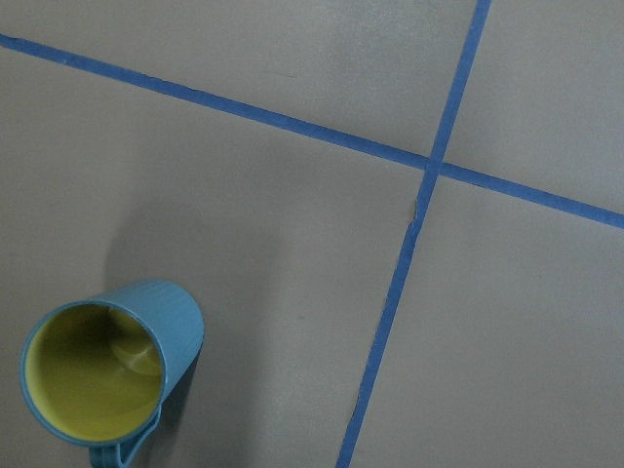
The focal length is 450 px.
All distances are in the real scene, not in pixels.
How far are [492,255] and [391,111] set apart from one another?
0.13 m

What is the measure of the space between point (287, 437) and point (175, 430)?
0.09m

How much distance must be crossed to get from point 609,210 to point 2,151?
45.8 centimetres

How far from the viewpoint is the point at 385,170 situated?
1.105 feet

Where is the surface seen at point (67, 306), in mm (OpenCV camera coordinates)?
(-143, 43, 262)

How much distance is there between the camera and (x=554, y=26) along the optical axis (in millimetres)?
331

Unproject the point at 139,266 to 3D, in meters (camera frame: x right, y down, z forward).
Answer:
(-0.131, 0.026, 0.341)

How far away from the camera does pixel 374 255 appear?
0.34 m

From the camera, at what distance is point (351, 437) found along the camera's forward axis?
34.6 cm

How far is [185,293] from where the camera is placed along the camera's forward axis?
338 mm

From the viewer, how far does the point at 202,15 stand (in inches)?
13.09

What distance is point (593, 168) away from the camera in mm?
336

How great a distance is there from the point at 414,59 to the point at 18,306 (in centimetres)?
35.3

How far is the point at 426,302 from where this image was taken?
0.34 metres

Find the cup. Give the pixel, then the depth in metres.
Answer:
(105, 374), 0.309 metres
